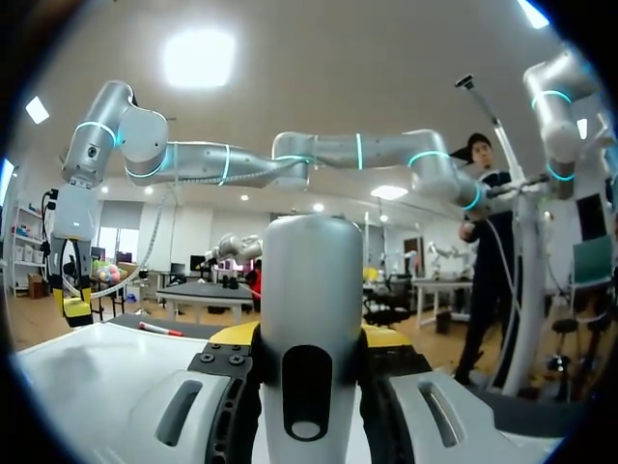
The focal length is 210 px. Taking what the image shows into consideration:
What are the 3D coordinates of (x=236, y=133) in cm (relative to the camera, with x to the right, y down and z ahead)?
(-103.0, -139.6, 231.8)

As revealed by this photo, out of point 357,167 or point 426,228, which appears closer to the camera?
point 357,167

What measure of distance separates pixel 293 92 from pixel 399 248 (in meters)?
4.401

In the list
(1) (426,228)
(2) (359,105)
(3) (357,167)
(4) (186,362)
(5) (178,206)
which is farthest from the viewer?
(1) (426,228)

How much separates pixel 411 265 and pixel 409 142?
16.175ft

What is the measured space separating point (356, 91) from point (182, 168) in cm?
202.6

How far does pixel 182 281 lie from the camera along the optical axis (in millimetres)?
3593

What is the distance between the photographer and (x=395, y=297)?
7.343 feet

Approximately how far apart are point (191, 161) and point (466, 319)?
3607 millimetres

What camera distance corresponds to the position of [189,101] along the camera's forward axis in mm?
1572

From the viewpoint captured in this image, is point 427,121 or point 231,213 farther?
point 231,213

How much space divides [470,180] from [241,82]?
207.4cm

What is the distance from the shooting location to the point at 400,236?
5.010 metres

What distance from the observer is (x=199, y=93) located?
4.891 feet

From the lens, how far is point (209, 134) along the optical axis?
2.240 meters

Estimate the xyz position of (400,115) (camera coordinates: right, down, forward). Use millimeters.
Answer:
(1019, -1458, 1939)

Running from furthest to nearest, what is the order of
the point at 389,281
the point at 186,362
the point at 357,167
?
1. the point at 389,281
2. the point at 357,167
3. the point at 186,362

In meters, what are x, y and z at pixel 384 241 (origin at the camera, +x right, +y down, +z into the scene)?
(1.760, 0.050, 4.878)

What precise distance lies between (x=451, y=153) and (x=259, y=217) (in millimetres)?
4322

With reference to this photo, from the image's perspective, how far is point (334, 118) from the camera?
2124 millimetres

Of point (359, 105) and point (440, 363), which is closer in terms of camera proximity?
point (440, 363)

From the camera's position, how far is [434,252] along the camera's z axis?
3211 millimetres

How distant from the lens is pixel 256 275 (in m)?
4.219
